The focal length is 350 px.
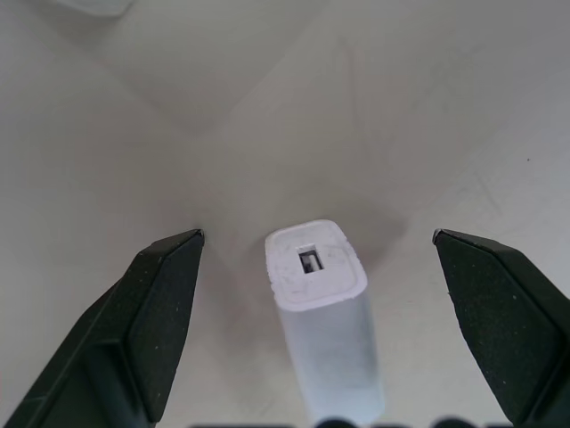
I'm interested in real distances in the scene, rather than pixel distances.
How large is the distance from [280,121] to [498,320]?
70mm

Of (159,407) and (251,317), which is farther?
(251,317)

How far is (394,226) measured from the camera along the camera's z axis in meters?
0.111

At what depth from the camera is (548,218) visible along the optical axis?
0.118 meters

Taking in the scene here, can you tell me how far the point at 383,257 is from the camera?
4.54 inches

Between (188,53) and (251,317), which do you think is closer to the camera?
(188,53)

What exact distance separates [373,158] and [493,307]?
0.049 m

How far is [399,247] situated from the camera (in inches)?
4.51

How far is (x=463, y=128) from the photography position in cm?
10.1

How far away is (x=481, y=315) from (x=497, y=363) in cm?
1.0

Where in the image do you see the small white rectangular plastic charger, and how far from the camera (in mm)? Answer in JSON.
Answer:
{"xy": [319, 307], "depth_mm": 82}

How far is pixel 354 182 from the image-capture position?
4.09 inches

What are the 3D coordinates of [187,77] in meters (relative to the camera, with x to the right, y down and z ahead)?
(-0.024, -0.035, 0.087)

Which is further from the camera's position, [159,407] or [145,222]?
[145,222]

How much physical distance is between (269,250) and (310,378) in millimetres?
36

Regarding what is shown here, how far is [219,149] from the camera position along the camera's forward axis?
9.5 cm

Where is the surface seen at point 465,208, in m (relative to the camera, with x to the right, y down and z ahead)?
(0.058, -0.002, 0.112)

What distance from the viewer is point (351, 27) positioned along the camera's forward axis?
87 mm
